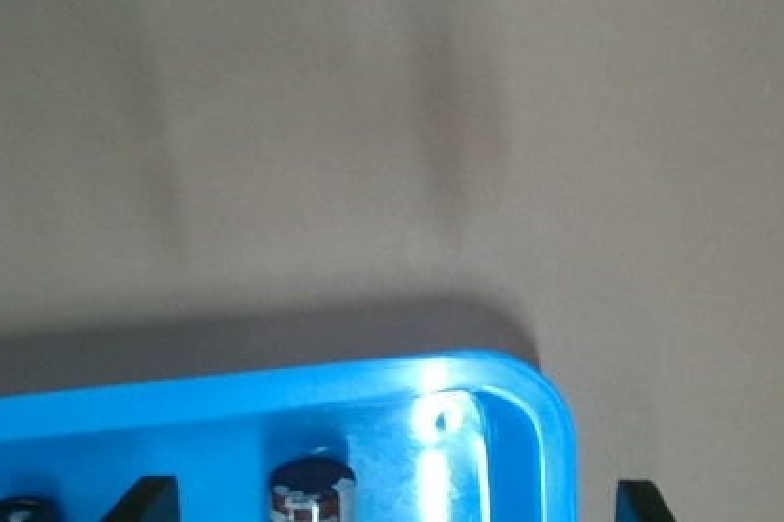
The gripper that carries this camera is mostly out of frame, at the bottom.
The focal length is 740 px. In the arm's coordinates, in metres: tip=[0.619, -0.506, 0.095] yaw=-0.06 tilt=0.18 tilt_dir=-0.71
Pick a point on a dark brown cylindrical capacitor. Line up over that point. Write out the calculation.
Dark brown cylindrical capacitor: at (312, 488)
Where the gripper would land: (378, 395)
Error right in the image ≈ -0.022 m
Error up in the image ≈ -0.033 m
Image right, in the arm's axes = (cos(yaw), sin(yaw)) = (cos(-0.06), sin(-0.06)) = (0.998, -0.060)
Image up, in the arm's axes = (-sin(yaw), cos(yaw)) = (0.060, 0.998)
Move = error right * image right + error up * image up = -0.022 * (0.998, -0.060) + (-0.033) * (0.060, 0.998) = (-0.024, -0.032) m
New position = tip + move = (0.619, -0.506) + (-0.024, -0.032) = (0.595, -0.538) m
Length of the move = sqrt((-0.024)^2 + (-0.032)^2) = 0.040 m
Lined up already (within 0.02 m)? 0.040 >= 0.02, so no
